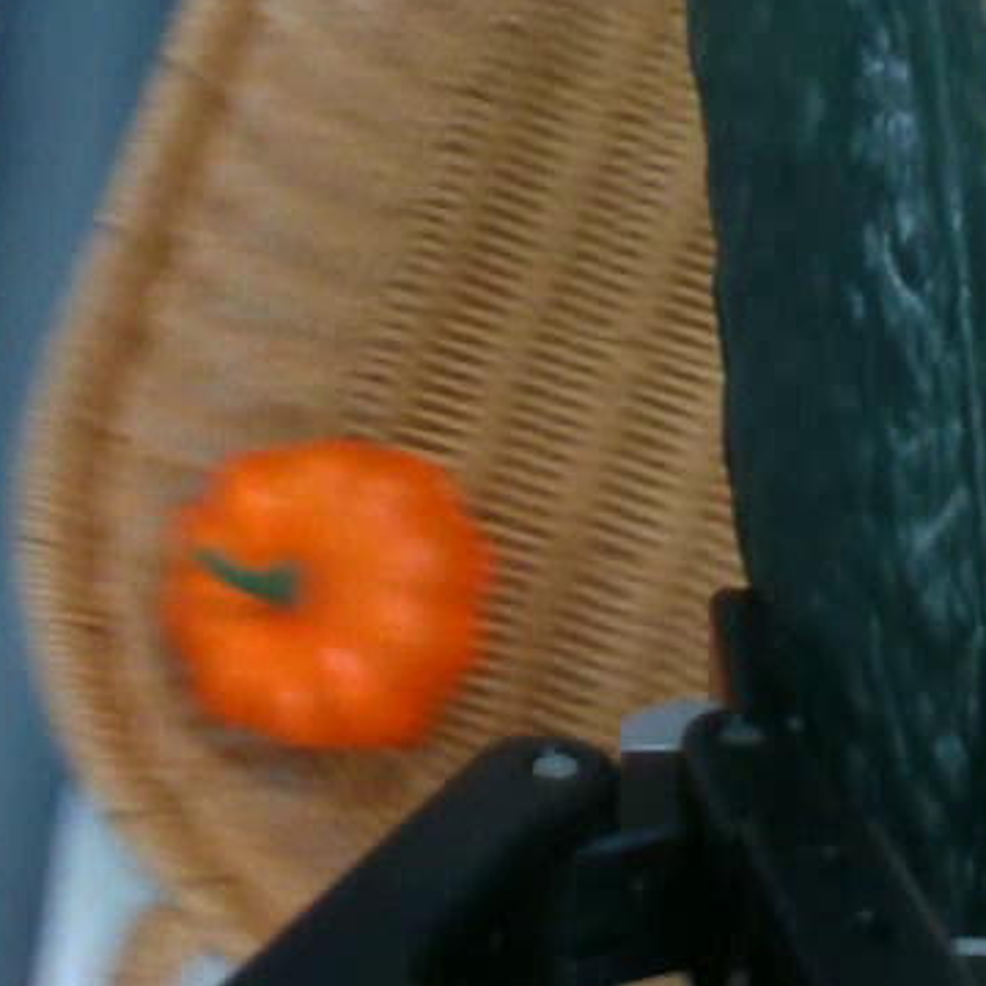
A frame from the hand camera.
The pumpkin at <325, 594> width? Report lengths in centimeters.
The pumpkin at <325, 594>: about 8.2 centimeters.
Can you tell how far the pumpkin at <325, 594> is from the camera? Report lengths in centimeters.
Around 41.7 centimeters.
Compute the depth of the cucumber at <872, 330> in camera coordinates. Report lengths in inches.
Looks like 6.0 inches.
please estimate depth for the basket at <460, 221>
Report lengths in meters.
Roughly 0.476 meters.
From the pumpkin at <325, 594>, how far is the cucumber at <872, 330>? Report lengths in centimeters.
approx 28.9 centimeters
